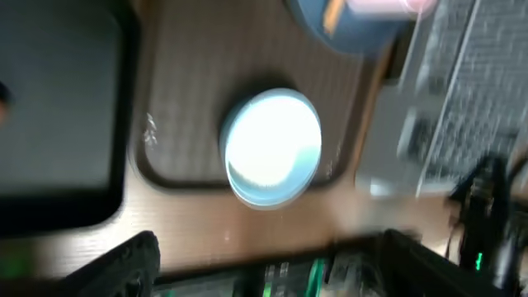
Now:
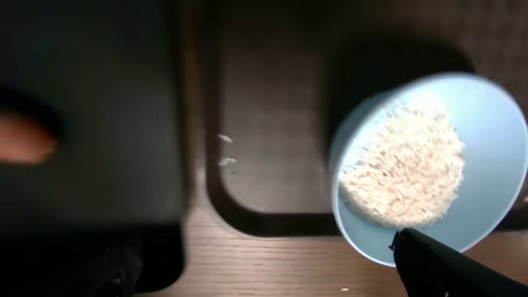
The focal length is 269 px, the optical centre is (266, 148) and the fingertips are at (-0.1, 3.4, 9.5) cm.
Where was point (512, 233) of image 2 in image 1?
[317, 194]
